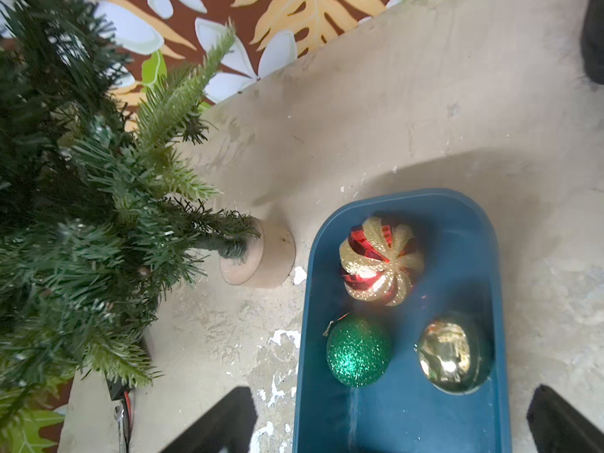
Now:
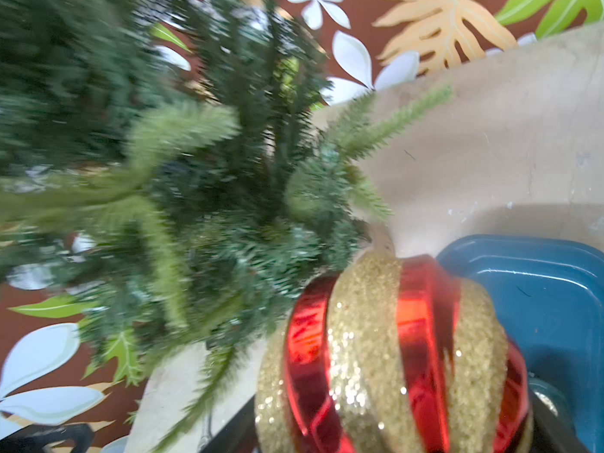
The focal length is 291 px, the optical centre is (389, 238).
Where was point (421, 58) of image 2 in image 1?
[297, 37]
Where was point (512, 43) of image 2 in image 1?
[380, 8]
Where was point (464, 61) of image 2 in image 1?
[340, 34]
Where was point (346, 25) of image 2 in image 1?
[201, 9]
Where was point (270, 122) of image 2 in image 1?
[42, 109]
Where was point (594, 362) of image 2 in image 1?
[482, 305]
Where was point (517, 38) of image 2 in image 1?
[385, 2]
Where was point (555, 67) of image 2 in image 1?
[419, 24]
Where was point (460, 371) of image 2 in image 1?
moved
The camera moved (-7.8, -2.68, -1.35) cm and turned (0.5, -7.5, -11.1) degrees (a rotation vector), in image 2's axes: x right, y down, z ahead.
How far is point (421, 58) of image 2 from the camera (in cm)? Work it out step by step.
In image 1: (297, 37)
Lens distortion: small, but non-square pixels can throw off triangulation
Depth ~ 47.4 cm
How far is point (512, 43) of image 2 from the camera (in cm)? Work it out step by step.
In image 1: (380, 8)
Lens distortion: small, but non-square pixels can throw off triangulation
Depth ~ 42.0 cm
